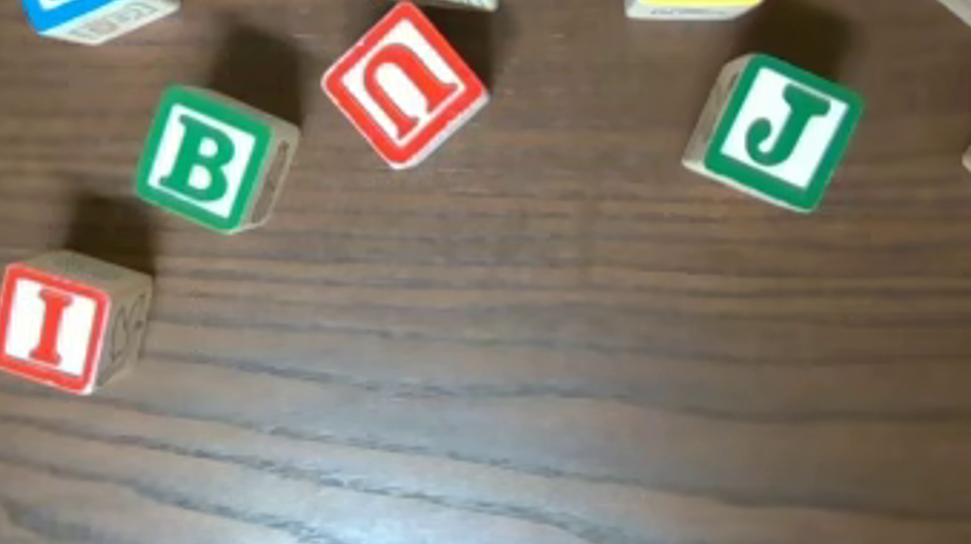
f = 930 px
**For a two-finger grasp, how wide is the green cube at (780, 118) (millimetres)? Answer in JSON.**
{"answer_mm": 34}

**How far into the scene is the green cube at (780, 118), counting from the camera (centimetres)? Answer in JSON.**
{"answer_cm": 22.1}

